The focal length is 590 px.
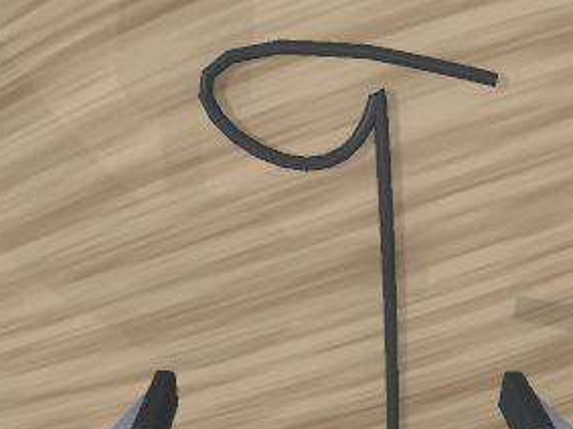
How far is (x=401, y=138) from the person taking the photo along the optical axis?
0.23m

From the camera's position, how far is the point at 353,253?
0.25m

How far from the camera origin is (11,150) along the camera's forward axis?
244 mm

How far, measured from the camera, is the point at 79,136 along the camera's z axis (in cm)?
24.0

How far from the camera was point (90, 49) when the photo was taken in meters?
0.23
